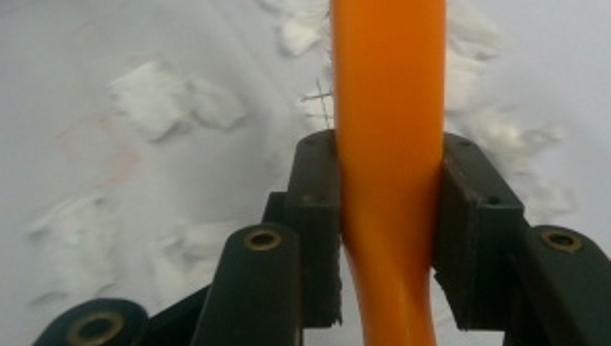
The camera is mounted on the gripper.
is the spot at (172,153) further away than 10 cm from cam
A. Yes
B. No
A
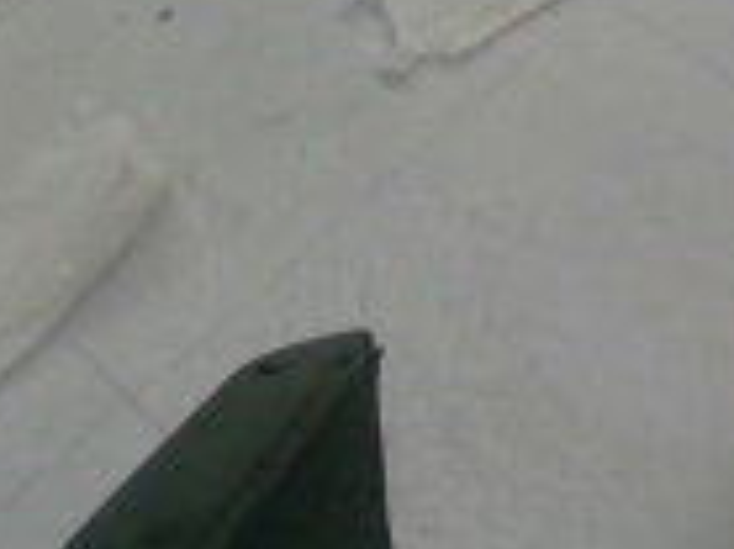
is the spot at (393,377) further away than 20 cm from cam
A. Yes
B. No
B
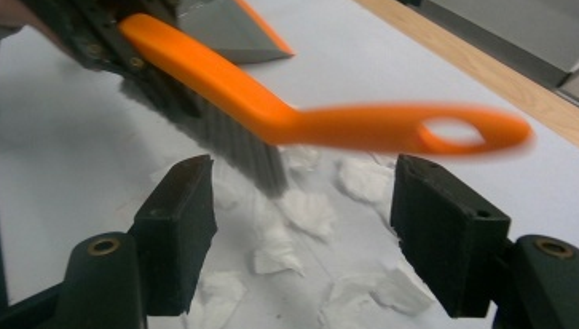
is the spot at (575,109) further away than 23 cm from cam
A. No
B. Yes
B
